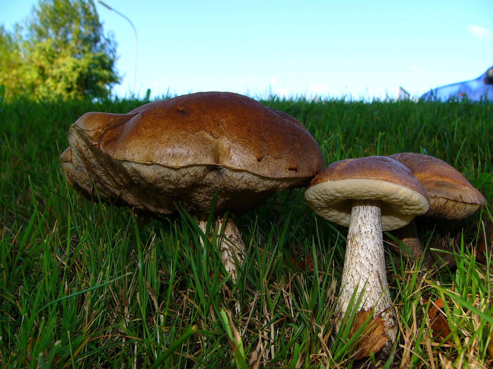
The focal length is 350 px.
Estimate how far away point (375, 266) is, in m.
0.223
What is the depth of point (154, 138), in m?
0.188
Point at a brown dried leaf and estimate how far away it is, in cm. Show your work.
Position in the image: (369, 334)
Endpoints: (368, 309), (369, 355)
Size in the image = √((369 − 368)² + (355 − 309)²) = 46 px
Actual size ≈ 2.6 cm
Distance from the camera = focal length × actual size ÷ size in the image = 350 × 2.6 ÷ 46 = 19.8 cm
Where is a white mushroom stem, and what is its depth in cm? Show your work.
Position in the image: (366, 266)
Endpoints: (361, 199), (391, 341)
Size in the image = √((391 − 361)² + (341 − 199)²) = 145 px
Actual size ≈ 9.3 cm
Distance from the camera = focal length × actual size ÷ size in the image = 350 × 9.3 ÷ 145 = 22.4 cm
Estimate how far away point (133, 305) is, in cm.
21.2
